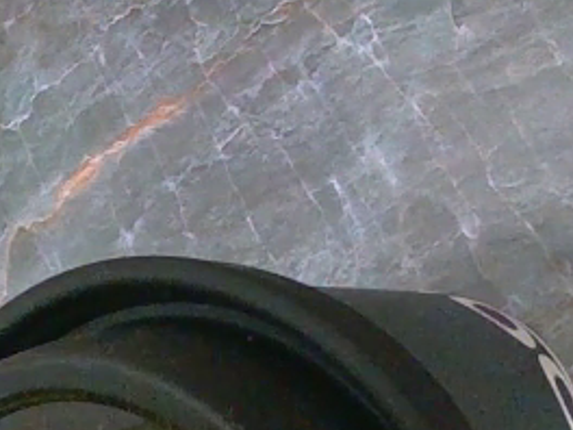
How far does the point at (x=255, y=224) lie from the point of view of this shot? Roughly 22.5 cm from the viewpoint.
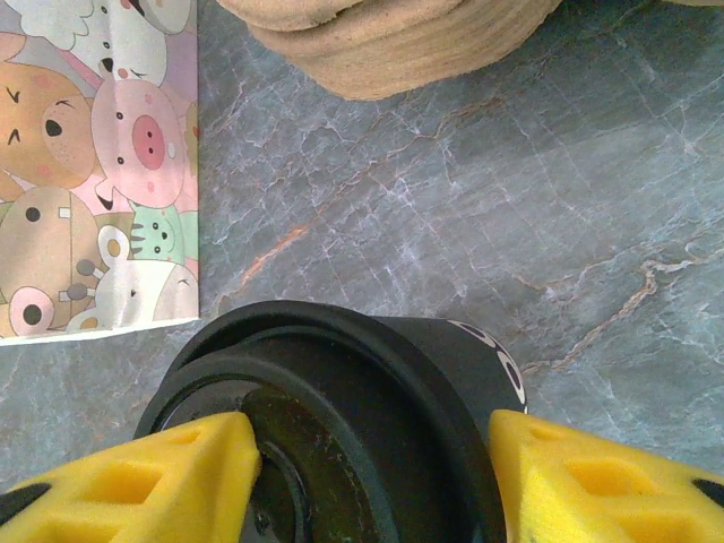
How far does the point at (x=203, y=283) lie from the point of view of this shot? Roughly 27.0 cm from the viewpoint.
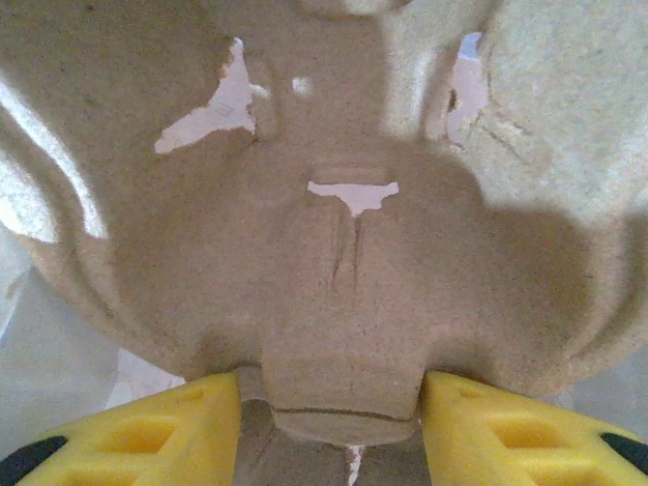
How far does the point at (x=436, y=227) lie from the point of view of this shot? Roughly 9.9 cm from the viewpoint.
